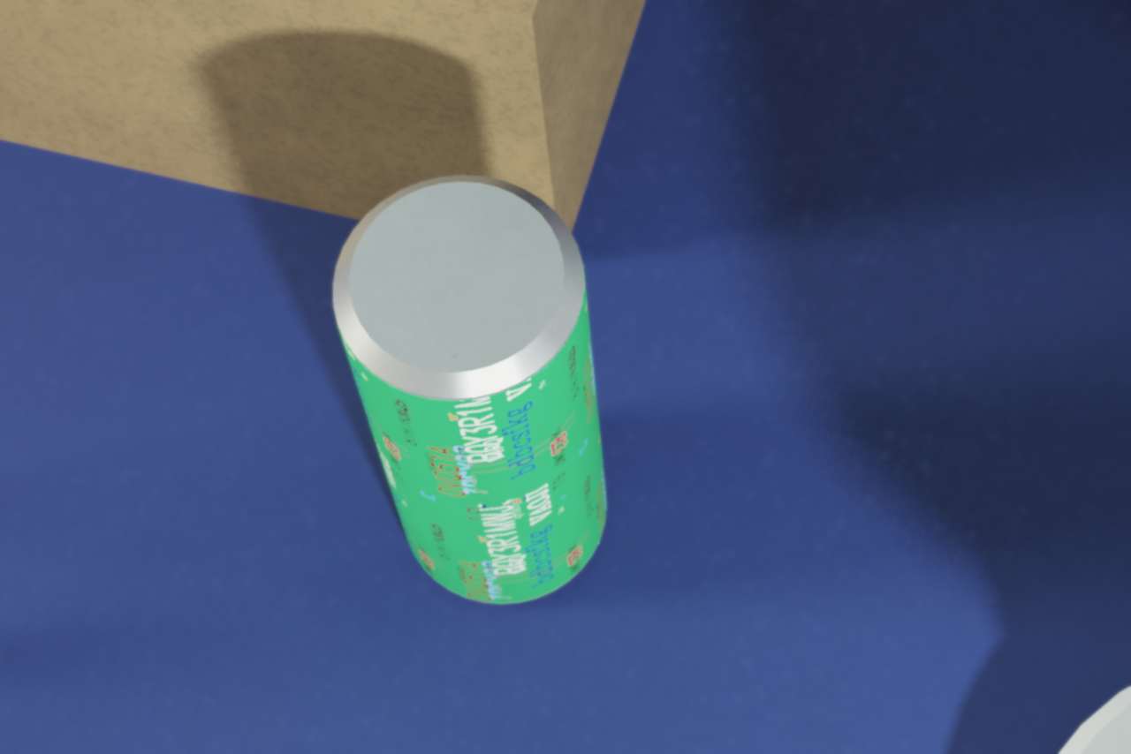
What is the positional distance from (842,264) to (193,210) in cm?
18.3

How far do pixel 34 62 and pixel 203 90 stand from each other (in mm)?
50

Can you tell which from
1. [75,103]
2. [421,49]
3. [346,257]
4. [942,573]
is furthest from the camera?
[75,103]

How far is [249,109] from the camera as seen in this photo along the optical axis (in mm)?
587

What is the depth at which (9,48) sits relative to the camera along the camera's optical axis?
0.594 m

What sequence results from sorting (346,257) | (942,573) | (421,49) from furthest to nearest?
(942,573) > (421,49) > (346,257)

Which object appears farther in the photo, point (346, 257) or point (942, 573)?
point (942, 573)

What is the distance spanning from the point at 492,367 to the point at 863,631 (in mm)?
158

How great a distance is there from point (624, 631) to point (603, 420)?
0.059 metres

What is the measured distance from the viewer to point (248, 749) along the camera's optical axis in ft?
1.852

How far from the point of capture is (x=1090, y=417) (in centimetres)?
59.1

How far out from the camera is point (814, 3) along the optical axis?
2.135 feet

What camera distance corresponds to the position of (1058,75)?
0.636 meters

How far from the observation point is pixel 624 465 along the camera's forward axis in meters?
0.592

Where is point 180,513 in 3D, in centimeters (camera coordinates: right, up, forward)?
(-10.2, -3.6, 59.3)

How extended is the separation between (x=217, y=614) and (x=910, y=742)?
180 mm

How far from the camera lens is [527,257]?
46.8cm

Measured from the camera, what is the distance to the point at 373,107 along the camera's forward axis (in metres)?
0.568

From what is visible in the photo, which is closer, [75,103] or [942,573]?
[942,573]

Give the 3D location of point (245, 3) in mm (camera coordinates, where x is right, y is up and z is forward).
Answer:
(-77, 90, 540)

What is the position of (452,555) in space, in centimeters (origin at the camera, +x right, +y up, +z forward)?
(-2.7, -4.4, 54.7)
